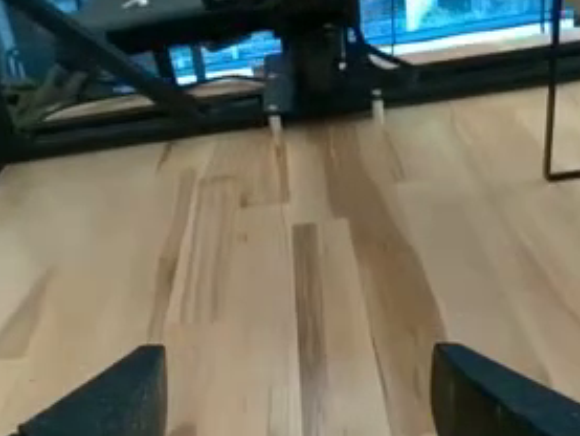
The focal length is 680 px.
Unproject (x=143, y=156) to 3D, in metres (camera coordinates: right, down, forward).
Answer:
(-0.158, -0.065, 0.720)

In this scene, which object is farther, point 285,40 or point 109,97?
point 109,97

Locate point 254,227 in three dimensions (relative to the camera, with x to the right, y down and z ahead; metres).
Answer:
(-0.030, 0.008, 0.553)

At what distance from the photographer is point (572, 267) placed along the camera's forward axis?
1.472ft

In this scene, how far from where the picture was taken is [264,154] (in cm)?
68.0

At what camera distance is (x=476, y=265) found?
1.525 feet

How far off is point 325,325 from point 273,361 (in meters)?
0.044

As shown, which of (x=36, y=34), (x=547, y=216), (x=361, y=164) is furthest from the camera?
(x=36, y=34)

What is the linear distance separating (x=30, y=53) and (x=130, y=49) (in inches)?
10.28

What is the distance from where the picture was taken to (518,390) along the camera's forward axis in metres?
0.086

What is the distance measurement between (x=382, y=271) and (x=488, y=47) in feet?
1.607

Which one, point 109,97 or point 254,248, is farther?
point 109,97

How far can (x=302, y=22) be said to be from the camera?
69.6 centimetres

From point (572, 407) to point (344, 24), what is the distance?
25.84 inches

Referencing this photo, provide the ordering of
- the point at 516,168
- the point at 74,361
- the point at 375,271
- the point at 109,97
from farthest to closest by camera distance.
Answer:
the point at 109,97 → the point at 516,168 → the point at 375,271 → the point at 74,361

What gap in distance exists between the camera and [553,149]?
602 millimetres

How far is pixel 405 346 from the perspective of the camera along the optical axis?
400 mm

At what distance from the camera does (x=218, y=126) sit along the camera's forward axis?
0.746 metres

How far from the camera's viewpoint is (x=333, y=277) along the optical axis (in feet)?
1.556

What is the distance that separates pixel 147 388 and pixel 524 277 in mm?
397

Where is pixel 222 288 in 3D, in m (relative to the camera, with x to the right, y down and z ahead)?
(-0.049, 0.050, 0.481)

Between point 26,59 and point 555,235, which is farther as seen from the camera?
point 26,59

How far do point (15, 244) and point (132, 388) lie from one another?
21.47 inches
